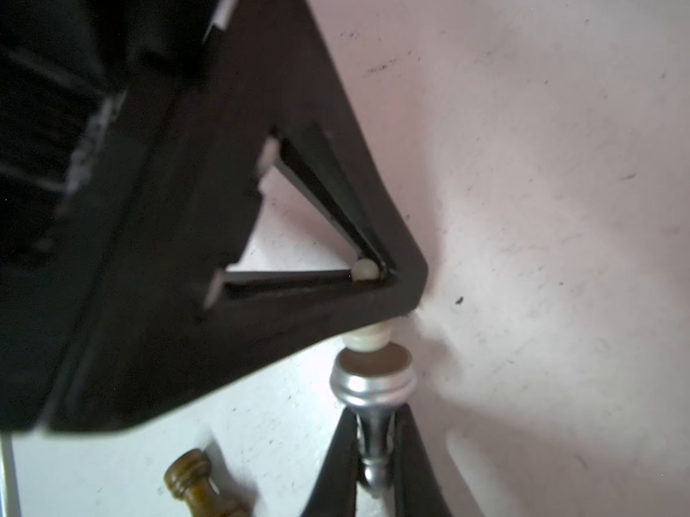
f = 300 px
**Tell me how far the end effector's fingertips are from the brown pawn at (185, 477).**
0.075 meters

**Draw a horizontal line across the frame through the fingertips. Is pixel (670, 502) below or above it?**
below

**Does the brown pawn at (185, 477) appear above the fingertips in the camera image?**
no

